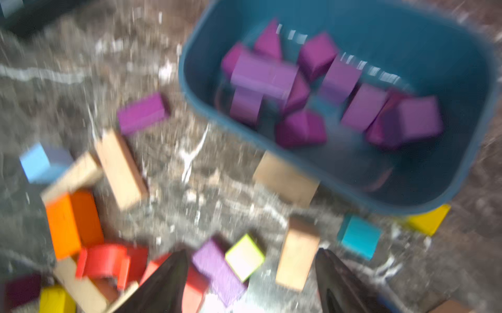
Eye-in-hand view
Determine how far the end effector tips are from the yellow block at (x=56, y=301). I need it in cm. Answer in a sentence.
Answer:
The distance separating the yellow block at (x=56, y=301) from the fingertips is 24.6cm.
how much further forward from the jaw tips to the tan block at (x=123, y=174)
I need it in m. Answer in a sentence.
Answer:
Only counting the approach direction, the tan block at (x=123, y=174) is forward of the fingertip plane by 0.113m.
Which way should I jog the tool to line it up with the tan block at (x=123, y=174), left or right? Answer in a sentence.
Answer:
The lateral correction needed for the tan block at (x=123, y=174) is to the left.
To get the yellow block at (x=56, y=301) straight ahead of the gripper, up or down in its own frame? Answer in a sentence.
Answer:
In the end effector's frame, the vertical direction toward the yellow block at (x=56, y=301) is down.
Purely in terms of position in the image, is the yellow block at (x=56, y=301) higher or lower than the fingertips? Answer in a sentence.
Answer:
In the image, the yellow block at (x=56, y=301) appears lower than the fingertips.
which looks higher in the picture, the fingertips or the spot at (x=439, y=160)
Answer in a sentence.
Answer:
The spot at (x=439, y=160) is higher in the picture.
